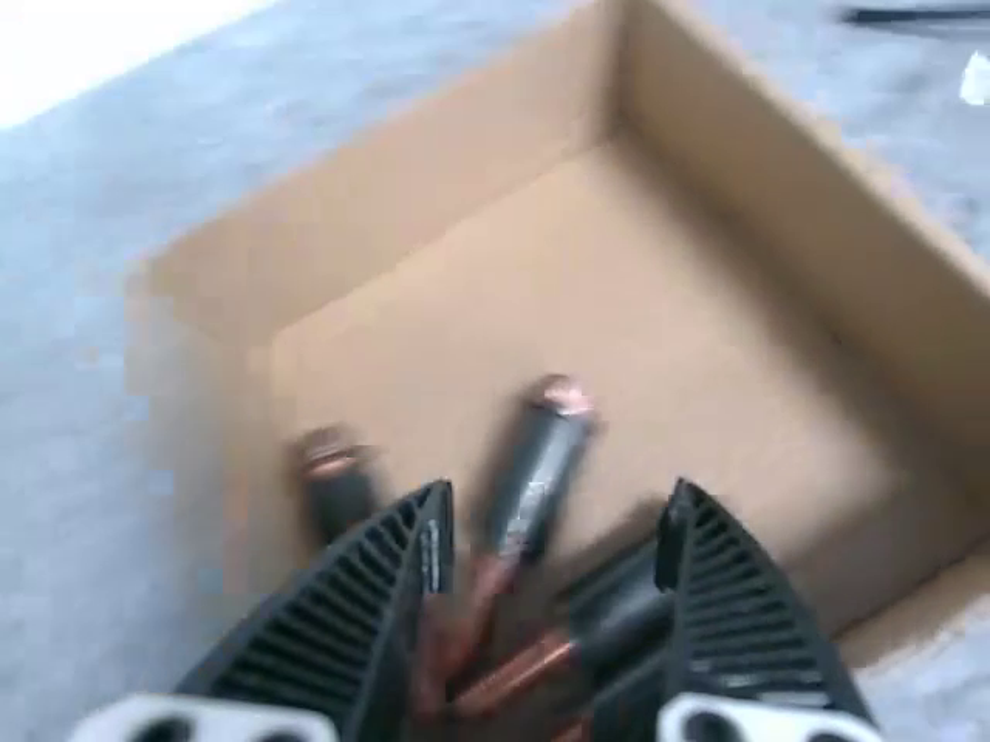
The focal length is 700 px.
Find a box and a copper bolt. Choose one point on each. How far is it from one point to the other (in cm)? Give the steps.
Box: pixel (613, 212), depth ~ 21.0 cm
Copper bolt: pixel (548, 653), depth ~ 15.6 cm
Offset across the image ~ 11.3 cm
Depth offset = 21.0 - 15.6 = 5.4 cm
Straight-line distance = sqrt(offset across the image**2 + depth offset**2) = sqrt(11.3**2 + 5.4**2) = 12.5 cm
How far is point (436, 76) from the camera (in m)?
0.252
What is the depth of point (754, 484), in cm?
17.1
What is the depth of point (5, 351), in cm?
24.4
